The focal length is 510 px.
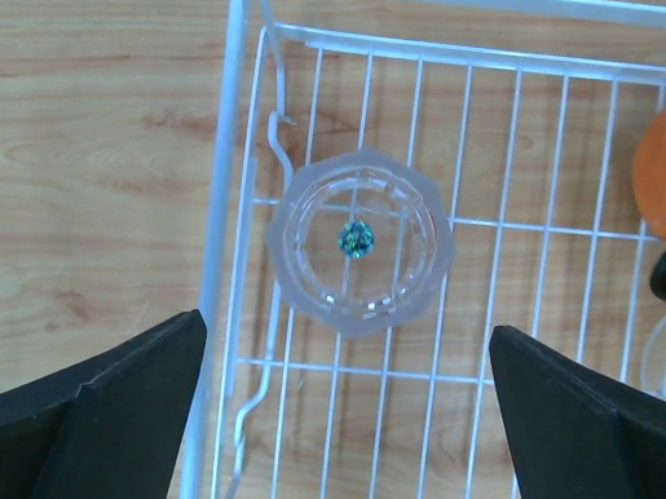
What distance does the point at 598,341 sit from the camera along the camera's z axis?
31.1cm

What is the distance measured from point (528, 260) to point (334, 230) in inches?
4.81

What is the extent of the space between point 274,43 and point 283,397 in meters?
0.204

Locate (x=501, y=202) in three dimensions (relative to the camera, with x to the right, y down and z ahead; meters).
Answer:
(0.104, -0.029, 0.309)

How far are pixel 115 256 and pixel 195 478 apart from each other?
178 mm

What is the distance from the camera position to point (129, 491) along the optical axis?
0.331 ft

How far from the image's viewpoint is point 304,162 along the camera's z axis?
1.012 ft

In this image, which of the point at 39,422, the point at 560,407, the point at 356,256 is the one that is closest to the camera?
the point at 39,422

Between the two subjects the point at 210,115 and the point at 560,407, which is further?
the point at 210,115

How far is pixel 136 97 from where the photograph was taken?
30.7 centimetres

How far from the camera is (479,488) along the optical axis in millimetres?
311

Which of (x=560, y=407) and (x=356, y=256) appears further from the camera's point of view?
(x=356, y=256)

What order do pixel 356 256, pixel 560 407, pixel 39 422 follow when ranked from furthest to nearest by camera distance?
pixel 356 256 → pixel 560 407 → pixel 39 422

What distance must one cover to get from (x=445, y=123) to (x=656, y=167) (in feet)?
0.384

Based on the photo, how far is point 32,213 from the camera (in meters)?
0.308

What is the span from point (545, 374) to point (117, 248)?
270mm

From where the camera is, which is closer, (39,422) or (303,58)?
(39,422)

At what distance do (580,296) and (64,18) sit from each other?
1.168ft

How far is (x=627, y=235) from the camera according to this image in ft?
0.954

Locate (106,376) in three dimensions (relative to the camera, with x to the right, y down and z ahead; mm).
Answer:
(-43, 24, 95)

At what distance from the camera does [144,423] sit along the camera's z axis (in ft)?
0.353

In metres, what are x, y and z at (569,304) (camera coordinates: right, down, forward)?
(0.149, 0.035, 0.311)

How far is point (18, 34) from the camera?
1.005 ft
